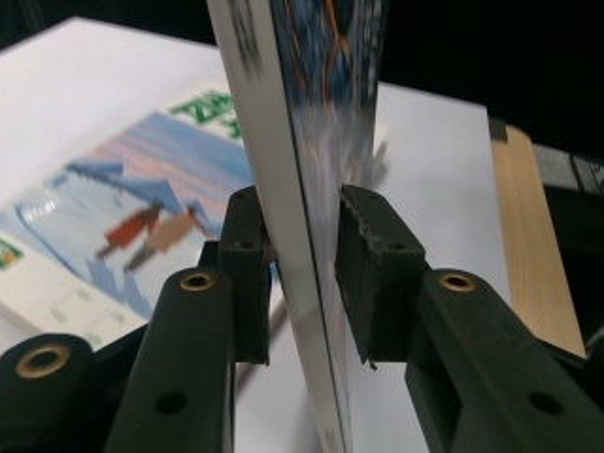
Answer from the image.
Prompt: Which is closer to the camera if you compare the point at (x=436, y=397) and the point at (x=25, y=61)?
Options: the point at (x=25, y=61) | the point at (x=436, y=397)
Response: the point at (x=436, y=397)

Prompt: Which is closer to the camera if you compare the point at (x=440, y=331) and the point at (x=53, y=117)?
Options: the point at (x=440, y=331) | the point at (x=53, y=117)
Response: the point at (x=440, y=331)

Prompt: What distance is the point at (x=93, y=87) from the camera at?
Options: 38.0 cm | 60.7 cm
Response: 38.0 cm

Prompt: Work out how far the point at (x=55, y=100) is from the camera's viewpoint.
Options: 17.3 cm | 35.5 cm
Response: 35.5 cm

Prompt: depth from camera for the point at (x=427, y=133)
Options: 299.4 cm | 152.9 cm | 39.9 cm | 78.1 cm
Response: 39.9 cm

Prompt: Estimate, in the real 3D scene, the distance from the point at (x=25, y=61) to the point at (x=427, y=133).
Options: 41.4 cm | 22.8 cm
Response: 41.4 cm

